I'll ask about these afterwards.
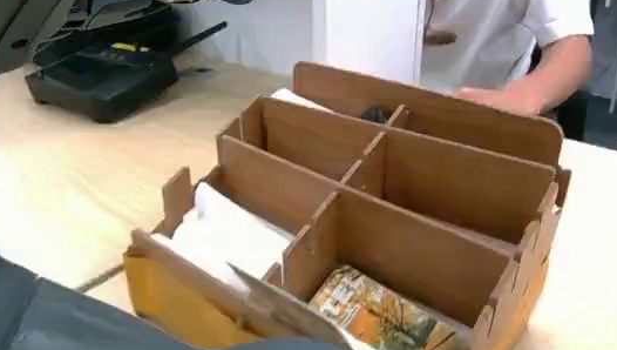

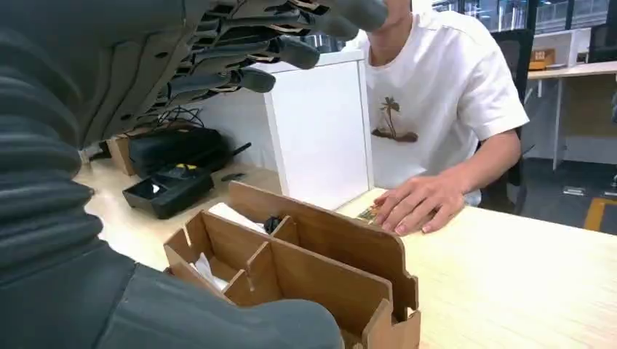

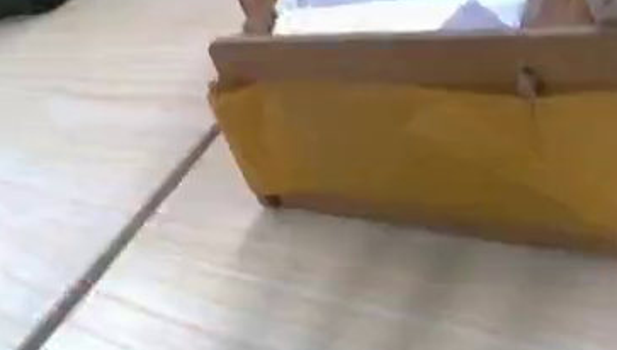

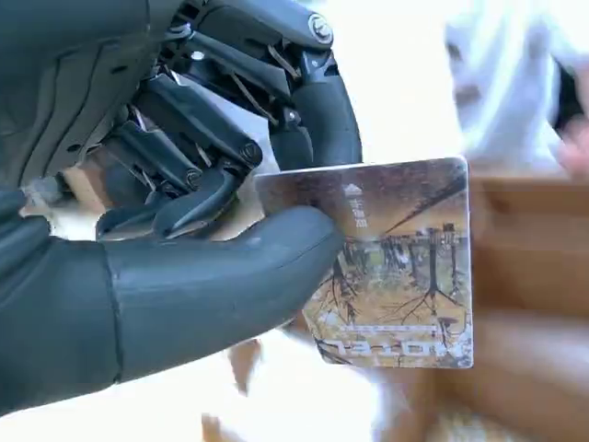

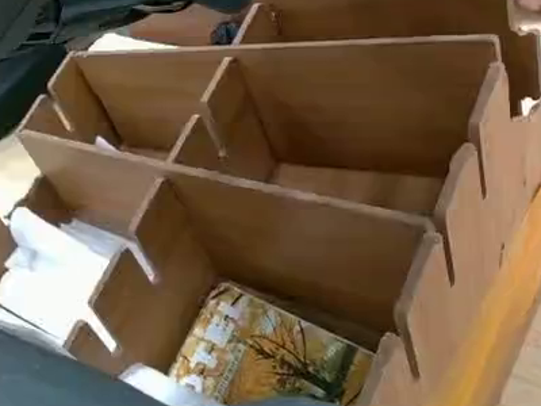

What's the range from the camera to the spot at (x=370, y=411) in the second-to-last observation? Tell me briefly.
Somewhere near 0.186 m.
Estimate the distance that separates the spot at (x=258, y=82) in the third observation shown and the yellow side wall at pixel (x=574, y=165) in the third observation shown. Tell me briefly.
0.089 m
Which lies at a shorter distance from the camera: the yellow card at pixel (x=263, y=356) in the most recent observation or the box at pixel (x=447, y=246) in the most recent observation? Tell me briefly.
The nearer one is the box.
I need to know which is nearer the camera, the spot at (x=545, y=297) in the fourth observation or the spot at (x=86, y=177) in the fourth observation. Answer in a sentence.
That would be the spot at (x=545, y=297) in the fourth observation.
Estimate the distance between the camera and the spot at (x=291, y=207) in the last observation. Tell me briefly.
Roughly 0.167 m.
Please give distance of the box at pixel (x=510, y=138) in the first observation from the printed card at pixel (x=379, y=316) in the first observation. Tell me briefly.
The distance is about 0.123 m.
